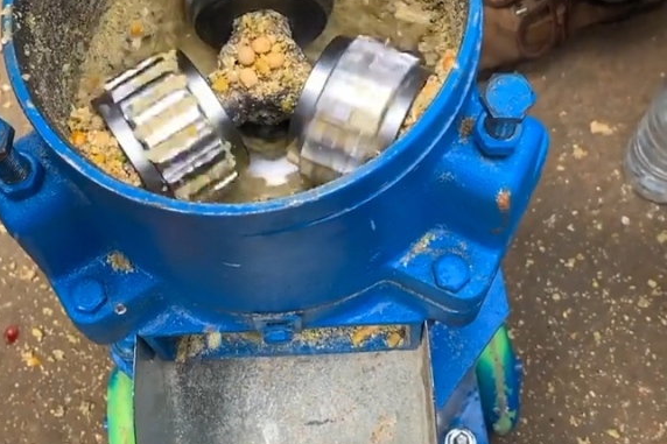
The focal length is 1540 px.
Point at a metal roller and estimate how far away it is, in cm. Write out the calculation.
Location: (171, 128)
Opposite edges: (125, 71), (223, 189)
Span in pixels = sqrt((223 - 125)^2 + (189 - 71)^2) = 153 px
Physical span ≈ 5.5 cm
Depth = focal length * physical span / span in pixels = 1540 * 5.5 / 153 = 55.4 cm
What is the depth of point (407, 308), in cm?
60.5
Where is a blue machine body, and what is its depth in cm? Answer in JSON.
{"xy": [295, 240], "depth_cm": 53.0}
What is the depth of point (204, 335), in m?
0.60
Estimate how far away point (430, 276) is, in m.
0.58
